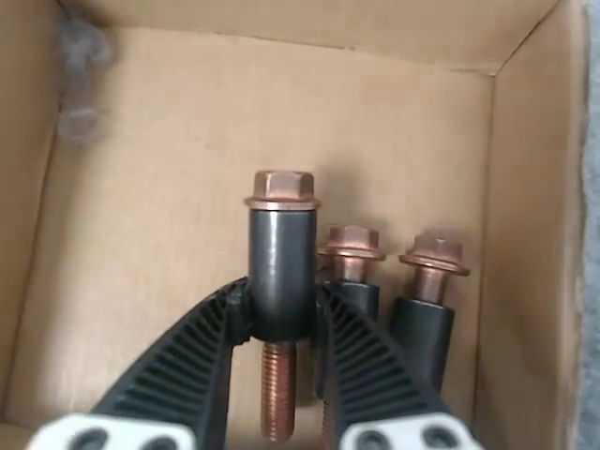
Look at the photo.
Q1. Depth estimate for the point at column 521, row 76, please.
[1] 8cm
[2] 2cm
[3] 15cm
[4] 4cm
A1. 3

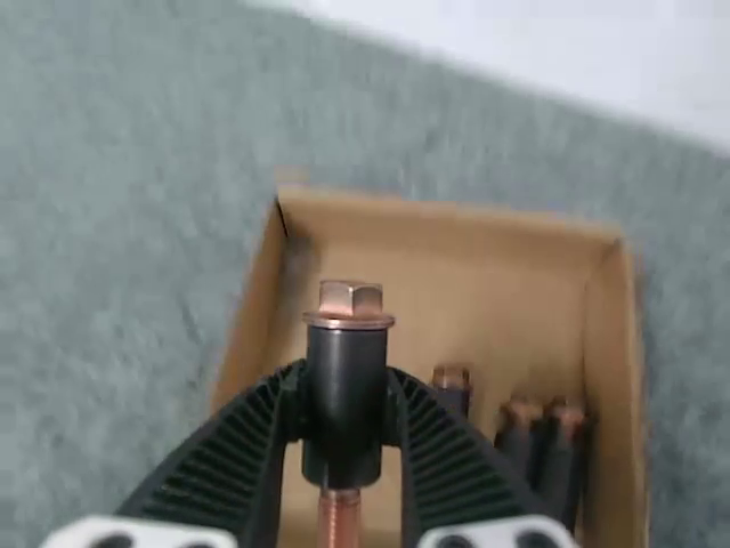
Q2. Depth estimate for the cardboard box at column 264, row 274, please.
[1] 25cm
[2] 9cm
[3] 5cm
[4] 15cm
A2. 1

